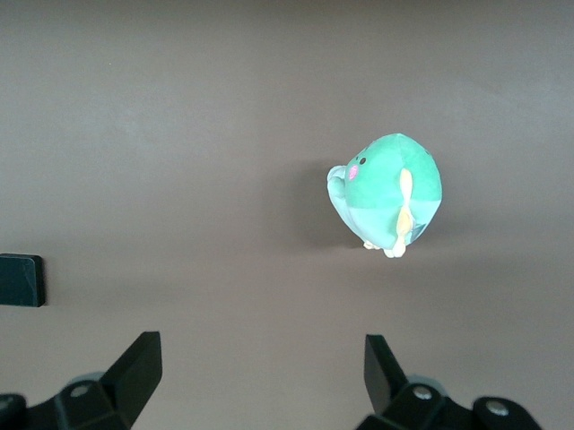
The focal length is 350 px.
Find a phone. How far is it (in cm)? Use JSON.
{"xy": [21, 279], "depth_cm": 54.8}
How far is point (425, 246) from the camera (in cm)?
53.4
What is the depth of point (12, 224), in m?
0.552
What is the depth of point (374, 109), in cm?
50.8
